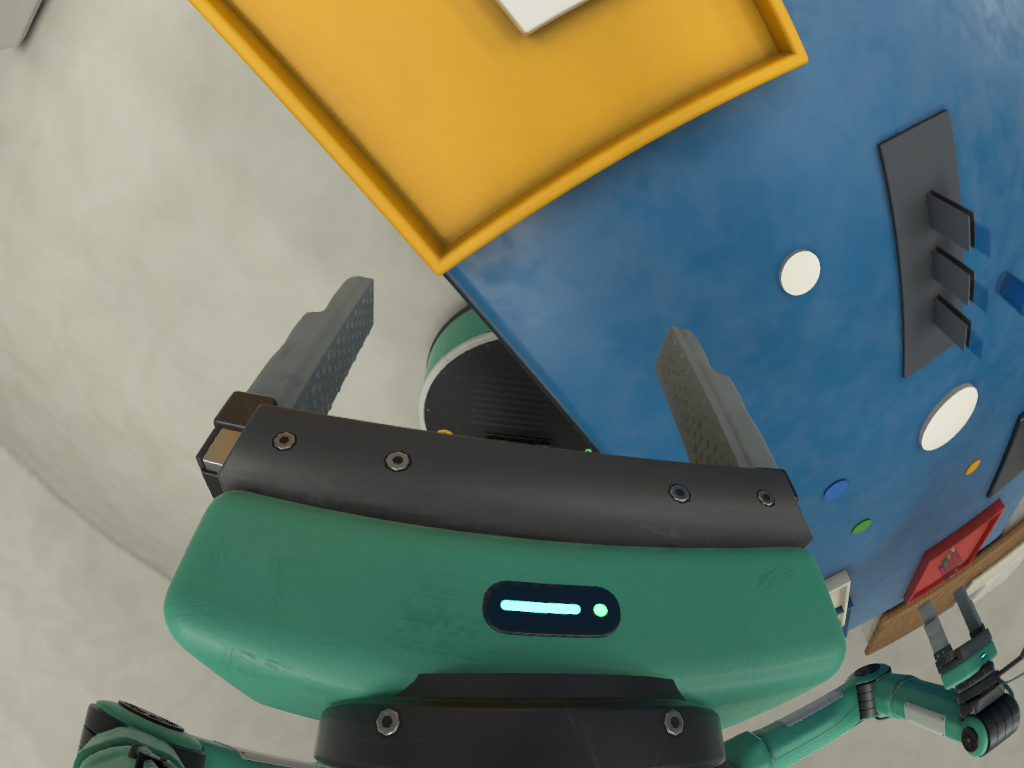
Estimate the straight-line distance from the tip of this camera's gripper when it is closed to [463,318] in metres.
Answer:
1.028

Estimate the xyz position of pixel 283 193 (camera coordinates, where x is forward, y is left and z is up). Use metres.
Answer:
(1.043, 0.630, 0.525)

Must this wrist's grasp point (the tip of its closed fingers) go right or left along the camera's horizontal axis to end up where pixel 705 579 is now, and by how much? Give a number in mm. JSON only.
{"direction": "right", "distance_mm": 27}

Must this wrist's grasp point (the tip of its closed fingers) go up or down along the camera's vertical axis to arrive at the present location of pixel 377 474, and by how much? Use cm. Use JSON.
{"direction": "down", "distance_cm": 3.7}

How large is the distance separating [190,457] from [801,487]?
227.8 cm

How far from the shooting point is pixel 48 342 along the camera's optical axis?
4.195ft

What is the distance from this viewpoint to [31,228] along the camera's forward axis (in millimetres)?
947

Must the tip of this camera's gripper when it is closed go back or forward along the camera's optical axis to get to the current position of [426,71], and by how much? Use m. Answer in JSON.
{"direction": "forward", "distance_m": 0.047}

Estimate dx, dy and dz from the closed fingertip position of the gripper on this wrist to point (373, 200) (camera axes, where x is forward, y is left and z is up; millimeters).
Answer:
(77, 86, 86)

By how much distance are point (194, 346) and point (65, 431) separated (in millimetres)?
1507

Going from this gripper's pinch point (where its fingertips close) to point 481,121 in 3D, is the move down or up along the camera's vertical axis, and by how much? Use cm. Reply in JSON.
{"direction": "up", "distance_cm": 13.1}

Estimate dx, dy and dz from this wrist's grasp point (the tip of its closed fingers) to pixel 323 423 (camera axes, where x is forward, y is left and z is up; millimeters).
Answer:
(-88, 38, -30)

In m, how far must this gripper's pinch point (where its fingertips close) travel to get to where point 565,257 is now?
0.158

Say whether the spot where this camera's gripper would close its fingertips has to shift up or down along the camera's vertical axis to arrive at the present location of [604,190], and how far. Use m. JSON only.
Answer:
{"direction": "up", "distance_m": 0.105}

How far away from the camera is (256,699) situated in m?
0.060

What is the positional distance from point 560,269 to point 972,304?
1.613 feet

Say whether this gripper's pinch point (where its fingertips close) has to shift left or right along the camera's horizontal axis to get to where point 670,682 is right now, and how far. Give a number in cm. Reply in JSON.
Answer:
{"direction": "right", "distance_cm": 1.7}

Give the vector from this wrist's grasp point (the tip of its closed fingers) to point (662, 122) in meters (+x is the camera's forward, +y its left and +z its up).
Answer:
(0.049, -0.081, 0.125)

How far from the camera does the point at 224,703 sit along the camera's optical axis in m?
2.459

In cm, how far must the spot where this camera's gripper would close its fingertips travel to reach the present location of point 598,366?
21.0
